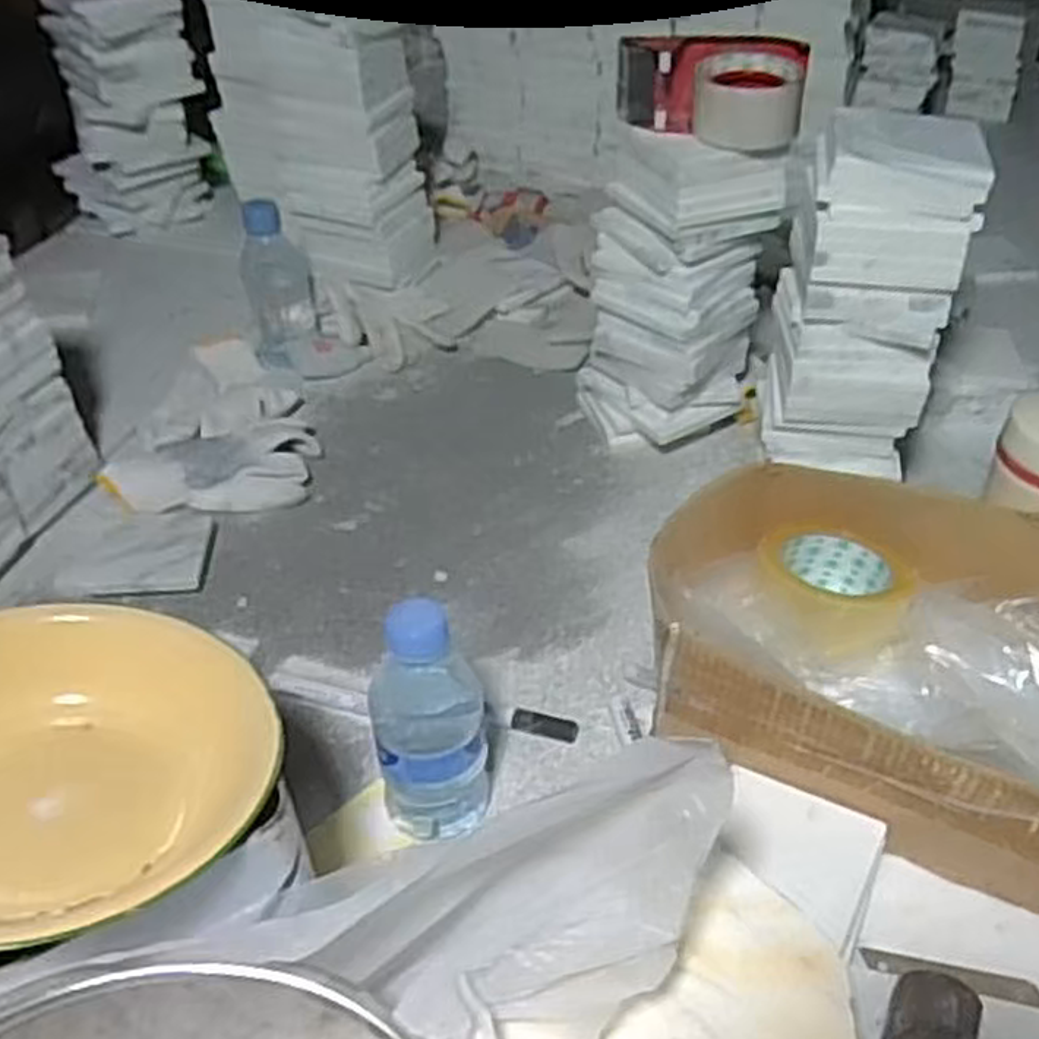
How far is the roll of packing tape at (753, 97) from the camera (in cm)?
78.5
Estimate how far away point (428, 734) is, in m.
0.567
